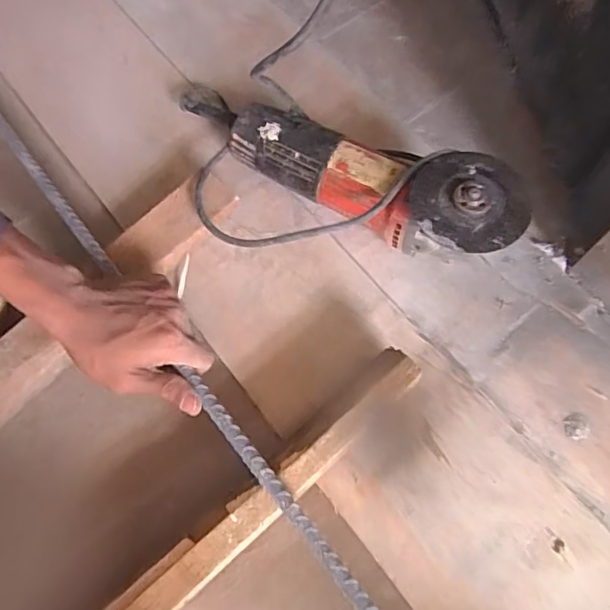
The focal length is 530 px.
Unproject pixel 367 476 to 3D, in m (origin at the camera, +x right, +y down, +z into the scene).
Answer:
(0.049, 0.134, 0.413)

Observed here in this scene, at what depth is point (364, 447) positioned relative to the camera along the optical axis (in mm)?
420

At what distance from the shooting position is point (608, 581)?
380mm

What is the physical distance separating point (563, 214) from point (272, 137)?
0.950 feet

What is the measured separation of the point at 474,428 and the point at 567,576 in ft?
0.39

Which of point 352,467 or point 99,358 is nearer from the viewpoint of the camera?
point 99,358

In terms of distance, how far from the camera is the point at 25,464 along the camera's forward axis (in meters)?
0.44

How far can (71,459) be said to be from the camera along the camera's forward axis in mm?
442

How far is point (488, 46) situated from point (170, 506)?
0.58m

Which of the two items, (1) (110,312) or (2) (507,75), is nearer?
(1) (110,312)

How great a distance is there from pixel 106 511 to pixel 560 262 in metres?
0.45

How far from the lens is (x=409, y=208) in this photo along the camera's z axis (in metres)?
0.43

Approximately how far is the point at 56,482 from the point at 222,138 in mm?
353

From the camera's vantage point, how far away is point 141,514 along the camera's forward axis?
0.42m

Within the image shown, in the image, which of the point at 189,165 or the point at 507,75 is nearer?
the point at 189,165

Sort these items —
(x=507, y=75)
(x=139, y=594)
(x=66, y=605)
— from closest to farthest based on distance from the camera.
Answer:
(x=139, y=594)
(x=66, y=605)
(x=507, y=75)

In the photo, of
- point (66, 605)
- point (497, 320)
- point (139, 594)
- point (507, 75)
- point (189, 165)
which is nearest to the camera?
point (139, 594)

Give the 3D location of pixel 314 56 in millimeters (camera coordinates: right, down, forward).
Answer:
(11, -276, 587)

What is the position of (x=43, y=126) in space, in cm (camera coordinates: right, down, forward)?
(-28.1, -19.2, 56.8)

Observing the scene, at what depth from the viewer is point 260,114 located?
1.584ft

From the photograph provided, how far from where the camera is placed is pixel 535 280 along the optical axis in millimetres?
475

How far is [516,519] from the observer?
1.305 ft

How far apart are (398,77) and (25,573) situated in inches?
23.12
